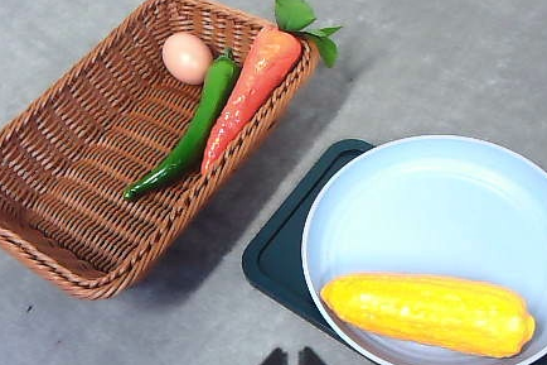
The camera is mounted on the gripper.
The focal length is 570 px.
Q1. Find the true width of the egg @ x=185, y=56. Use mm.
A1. 49mm wide.

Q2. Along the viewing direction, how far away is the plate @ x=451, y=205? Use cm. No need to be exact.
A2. Estimated at 45cm.

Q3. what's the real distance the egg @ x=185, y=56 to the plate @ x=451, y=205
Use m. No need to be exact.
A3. Around 0.28m, point to point.

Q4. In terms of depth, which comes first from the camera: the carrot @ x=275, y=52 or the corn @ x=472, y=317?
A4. The nearer one is the corn.

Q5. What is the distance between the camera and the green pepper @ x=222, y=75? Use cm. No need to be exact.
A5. The depth is 51cm.

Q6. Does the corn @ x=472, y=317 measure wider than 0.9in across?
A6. yes

